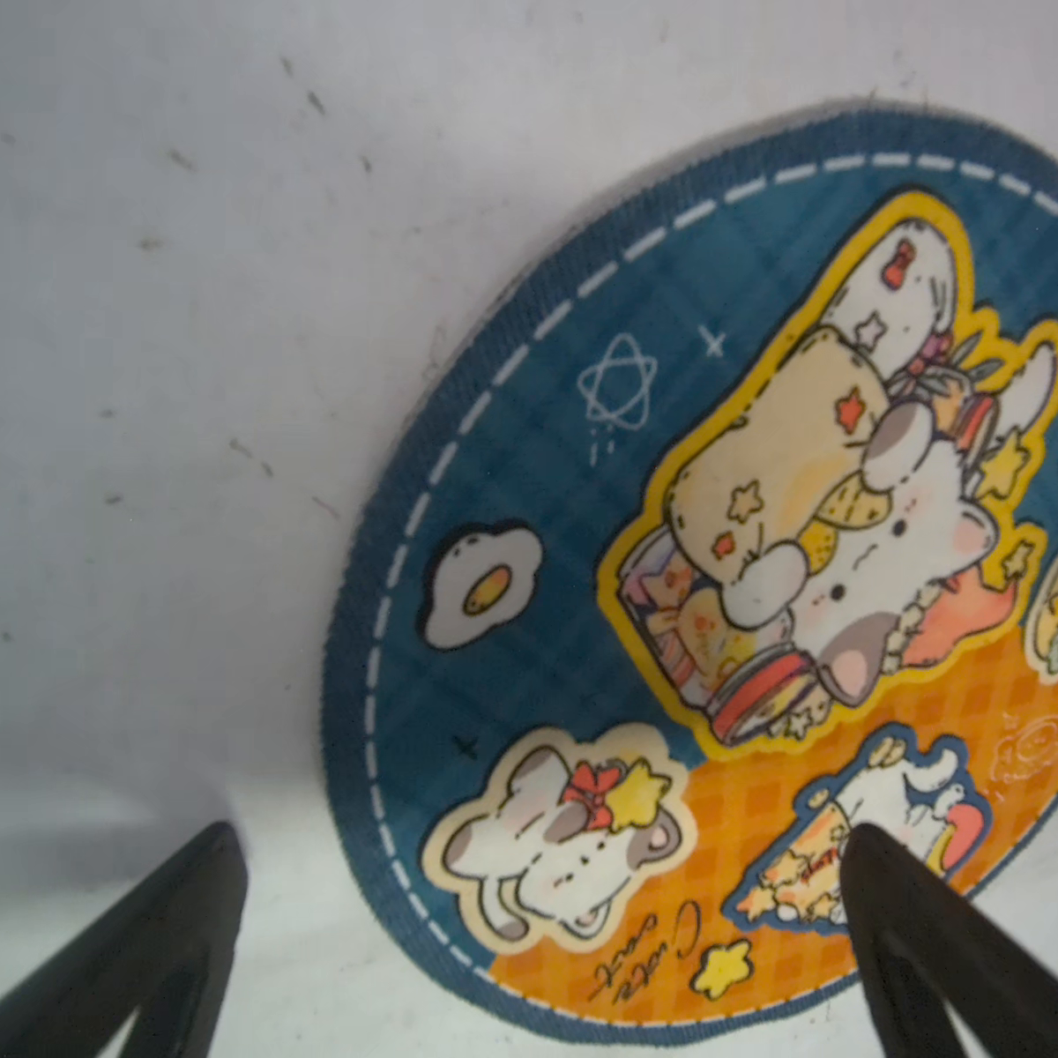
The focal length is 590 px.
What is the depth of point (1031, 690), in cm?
13.2
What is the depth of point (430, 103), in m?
0.072
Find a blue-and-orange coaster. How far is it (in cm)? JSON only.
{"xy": [761, 567], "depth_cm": 10.2}
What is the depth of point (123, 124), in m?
0.065
